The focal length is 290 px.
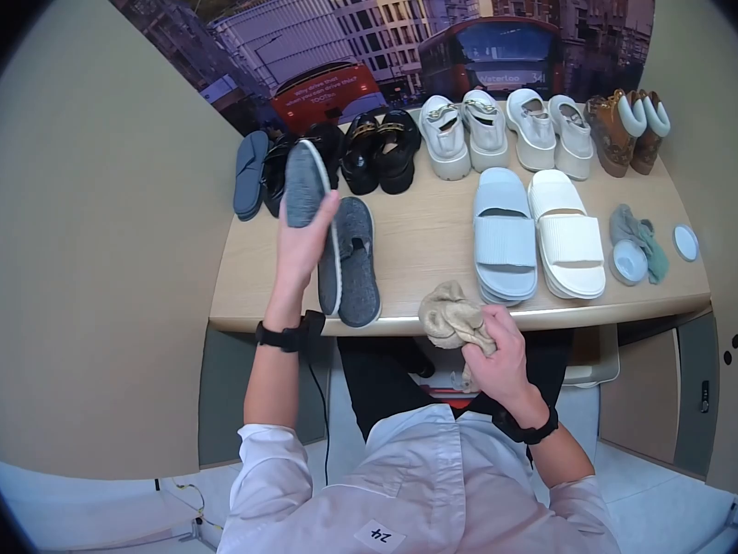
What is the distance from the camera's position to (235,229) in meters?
0.70

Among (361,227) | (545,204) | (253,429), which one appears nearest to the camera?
(253,429)

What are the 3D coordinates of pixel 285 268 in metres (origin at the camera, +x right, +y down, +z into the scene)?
(-0.108, -0.011, 0.359)

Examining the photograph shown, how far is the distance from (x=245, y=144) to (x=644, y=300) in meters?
1.05

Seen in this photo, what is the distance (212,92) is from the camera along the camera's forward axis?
0.56 meters

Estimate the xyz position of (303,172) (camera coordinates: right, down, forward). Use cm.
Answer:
(-8.7, -13.7, 34.8)

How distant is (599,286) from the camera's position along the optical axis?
340mm

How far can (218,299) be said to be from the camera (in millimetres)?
654

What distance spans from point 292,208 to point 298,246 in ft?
0.18

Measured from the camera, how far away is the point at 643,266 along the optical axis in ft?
1.09

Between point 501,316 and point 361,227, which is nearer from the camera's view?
point 501,316

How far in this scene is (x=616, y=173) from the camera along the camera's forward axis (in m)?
0.41

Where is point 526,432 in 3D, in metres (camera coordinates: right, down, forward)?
(0.223, 0.222, 0.315)

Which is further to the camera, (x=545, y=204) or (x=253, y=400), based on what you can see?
(x=545, y=204)

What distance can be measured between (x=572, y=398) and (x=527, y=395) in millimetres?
859

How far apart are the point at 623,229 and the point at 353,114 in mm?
704

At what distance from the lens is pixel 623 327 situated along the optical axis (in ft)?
2.08

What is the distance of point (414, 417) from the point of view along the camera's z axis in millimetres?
531

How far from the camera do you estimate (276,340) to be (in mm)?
357

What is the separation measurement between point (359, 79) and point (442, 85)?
206mm

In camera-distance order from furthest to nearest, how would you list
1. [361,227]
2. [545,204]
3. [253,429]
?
[361,227]
[545,204]
[253,429]

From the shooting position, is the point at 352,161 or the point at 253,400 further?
the point at 352,161

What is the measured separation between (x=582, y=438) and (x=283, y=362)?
1169 mm
